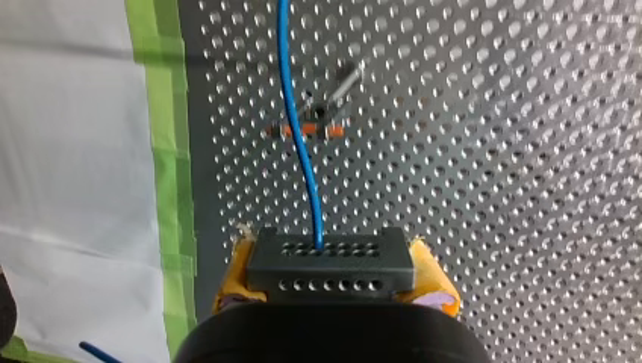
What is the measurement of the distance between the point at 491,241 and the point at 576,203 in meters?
0.08

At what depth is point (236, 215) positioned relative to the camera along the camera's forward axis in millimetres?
468

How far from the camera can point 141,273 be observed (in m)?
0.54

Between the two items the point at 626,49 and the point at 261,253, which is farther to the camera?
the point at 626,49

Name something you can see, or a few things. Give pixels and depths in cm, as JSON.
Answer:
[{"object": "connector", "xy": [332, 262], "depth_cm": 11.0}]

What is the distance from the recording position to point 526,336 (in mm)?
454

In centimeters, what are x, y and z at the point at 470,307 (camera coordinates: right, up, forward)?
(14.6, -11.3, 45.4)

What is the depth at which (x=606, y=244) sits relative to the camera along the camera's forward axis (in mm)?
395

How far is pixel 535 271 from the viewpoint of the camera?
0.42m

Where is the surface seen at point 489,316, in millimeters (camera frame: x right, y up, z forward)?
(165, -122, 453)

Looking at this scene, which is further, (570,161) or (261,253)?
(570,161)

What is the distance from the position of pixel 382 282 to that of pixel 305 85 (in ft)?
1.01

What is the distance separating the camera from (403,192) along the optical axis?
416mm

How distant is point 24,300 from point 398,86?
0.59 meters

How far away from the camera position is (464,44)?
0.35 m

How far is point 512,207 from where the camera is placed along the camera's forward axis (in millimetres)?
399

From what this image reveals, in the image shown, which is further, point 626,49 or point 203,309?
point 203,309

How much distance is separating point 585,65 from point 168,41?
0.34m
